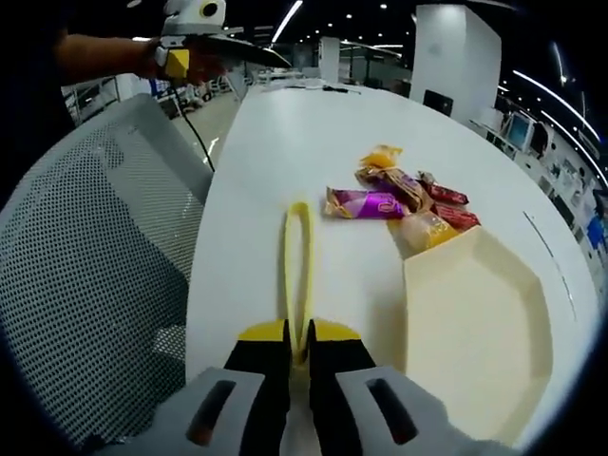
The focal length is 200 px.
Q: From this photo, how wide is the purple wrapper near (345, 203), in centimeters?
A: approximately 3 cm
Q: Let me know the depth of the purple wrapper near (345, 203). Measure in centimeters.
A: approximately 18 cm
